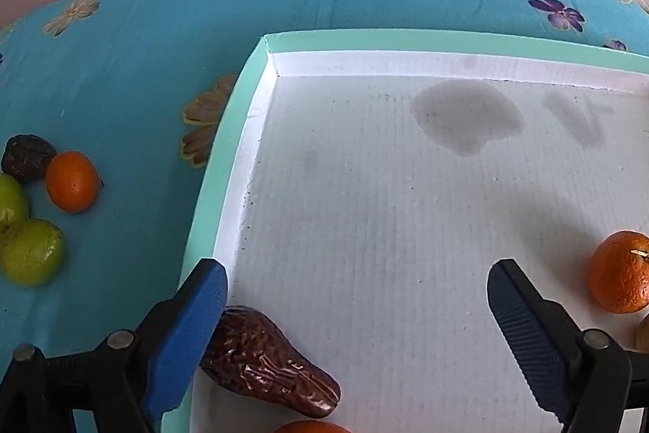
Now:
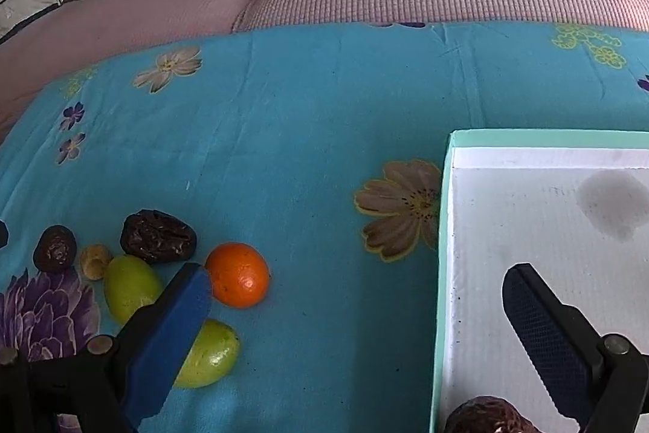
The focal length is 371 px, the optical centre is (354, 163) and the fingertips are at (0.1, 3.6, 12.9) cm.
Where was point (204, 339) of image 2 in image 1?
[29, 235]
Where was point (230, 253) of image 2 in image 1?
[64, 160]
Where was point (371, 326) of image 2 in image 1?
[169, 229]
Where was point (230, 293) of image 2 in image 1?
[61, 196]
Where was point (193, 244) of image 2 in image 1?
[51, 161]
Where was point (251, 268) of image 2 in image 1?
[80, 174]
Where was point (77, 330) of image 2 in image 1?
out of view
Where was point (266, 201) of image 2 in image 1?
[114, 119]
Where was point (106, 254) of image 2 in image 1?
out of view
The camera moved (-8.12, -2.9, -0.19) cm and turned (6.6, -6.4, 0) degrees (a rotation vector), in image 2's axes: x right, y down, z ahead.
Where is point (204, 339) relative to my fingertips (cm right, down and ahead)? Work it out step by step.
In image 1: (29, 235)
Lens distortion: too large to triangulate
Depth by eye ≈ 15.1 cm
Right of the camera ≈ -7.1 cm
Down from the camera ≈ 8.3 cm
Offset = (right, down, depth) - fingertips = (-7.1, 8.3, 15.1) - (0.1, 3.6, 12.9) = (-7.2, 4.7, 2.2) cm
Between the fingers? no
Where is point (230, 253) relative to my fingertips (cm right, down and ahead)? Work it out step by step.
In image 1: (64, 160)
Lens distortion: too large to triangulate
Depth by eye ≈ 17.8 cm
Right of the camera ≈ -6.3 cm
Down from the camera ≈ 4.6 cm
Offset = (right, down, depth) - fingertips = (-6.3, 4.6, 17.8) - (0.1, 3.6, 12.9) = (-6.4, 1.0, 4.9) cm
Between the fingers? no
